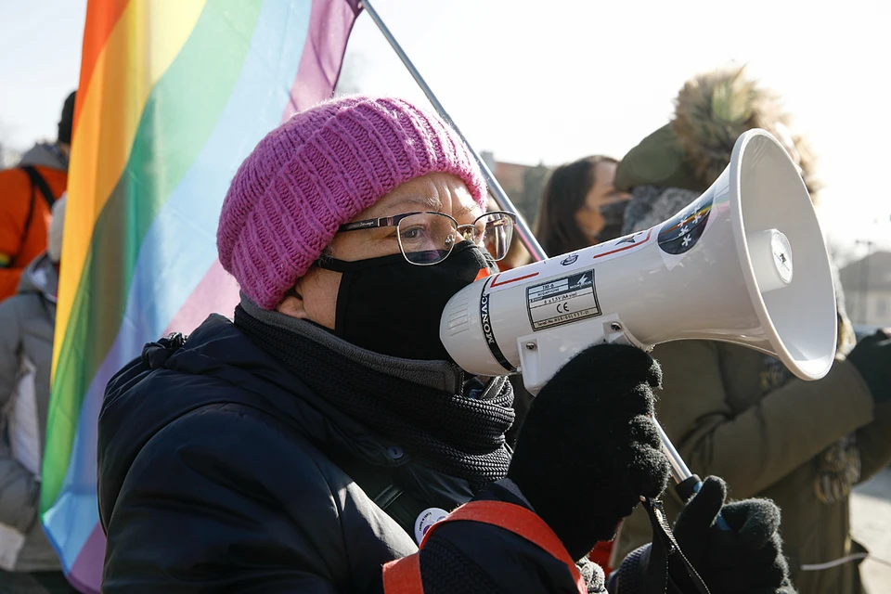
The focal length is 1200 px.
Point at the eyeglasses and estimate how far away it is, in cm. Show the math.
Location: (444, 233)
Endpoints: (338, 229), (512, 235)
Apparent size = sqrt((512 - 338)**2 + (235 - 229)**2) = 174 px
Real size ~ 15.5 cm
Depth = focal length * real size / apparent size = 1200 * 15.5 / 174 = 106.9 cm
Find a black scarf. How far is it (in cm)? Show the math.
Location: (399, 403)
Endpoints: (235, 322), (508, 456)
Apparent size = sqrt((508 - 235)**2 + (456 - 322)**2) = 304 px
Real size ~ 25.7 cm
Depth = focal length * real size / apparent size = 1200 * 25.7 / 304 = 101.4 cm
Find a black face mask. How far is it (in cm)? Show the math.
Location: (402, 301)
Endpoints: (335, 321), (493, 271)
Apparent size = sqrt((493 - 335)**2 + (321 - 271)**2) = 166 px
Real size ~ 14.3 cm
Depth = focal length * real size / apparent size = 1200 * 14.3 / 166 = 103.4 cm
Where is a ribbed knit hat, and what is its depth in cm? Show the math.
Location: (326, 184)
Endpoints: (220, 252), (437, 117)
Apparent size = sqrt((437 - 220)**2 + (252 - 117)**2) = 256 px
Real size ~ 22.5 cm
Depth = focal length * real size / apparent size = 1200 * 22.5 / 256 = 105.5 cm
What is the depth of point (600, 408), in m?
0.888
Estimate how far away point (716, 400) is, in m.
1.425
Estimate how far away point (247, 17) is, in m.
1.419
